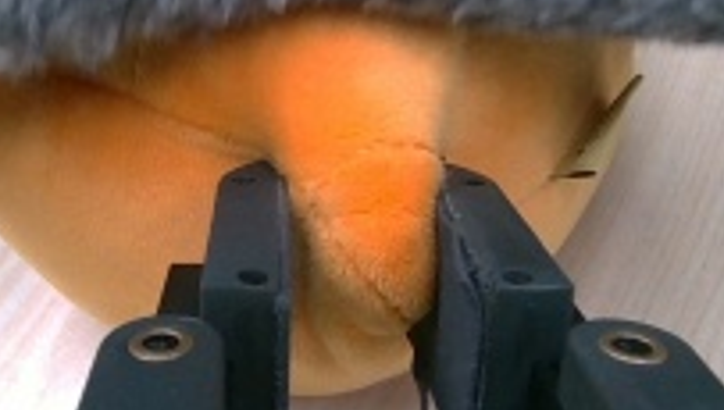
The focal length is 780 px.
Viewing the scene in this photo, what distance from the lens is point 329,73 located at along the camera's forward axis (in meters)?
0.086

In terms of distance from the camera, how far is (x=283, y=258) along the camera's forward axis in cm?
7.8

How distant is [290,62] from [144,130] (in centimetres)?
2.4

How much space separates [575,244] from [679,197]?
0.027 metres

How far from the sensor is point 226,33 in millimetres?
86

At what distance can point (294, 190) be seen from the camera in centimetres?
9.0

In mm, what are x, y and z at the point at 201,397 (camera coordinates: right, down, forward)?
(-13, 16, 63)

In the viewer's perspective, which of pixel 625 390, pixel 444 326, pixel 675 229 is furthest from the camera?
pixel 675 229

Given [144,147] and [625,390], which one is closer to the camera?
[625,390]

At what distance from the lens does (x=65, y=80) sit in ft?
0.319

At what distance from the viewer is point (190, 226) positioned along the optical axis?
0.328 feet

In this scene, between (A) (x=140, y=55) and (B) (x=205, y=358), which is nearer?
(B) (x=205, y=358)

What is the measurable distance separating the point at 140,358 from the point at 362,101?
37mm

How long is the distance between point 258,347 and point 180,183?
0.107 ft

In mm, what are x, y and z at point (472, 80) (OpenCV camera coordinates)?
(13, -15, 95)

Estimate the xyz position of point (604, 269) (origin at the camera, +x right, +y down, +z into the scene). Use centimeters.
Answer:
(5.1, 1.4, 17.1)

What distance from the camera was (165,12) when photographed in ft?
0.287

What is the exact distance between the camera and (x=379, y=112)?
87 mm

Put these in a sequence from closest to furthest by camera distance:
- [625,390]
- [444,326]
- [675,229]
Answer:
[625,390] → [444,326] → [675,229]

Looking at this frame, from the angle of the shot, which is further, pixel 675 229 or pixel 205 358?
pixel 675 229

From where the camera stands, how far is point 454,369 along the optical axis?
8.4cm

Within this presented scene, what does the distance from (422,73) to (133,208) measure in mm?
42

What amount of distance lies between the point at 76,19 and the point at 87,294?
2.26 inches
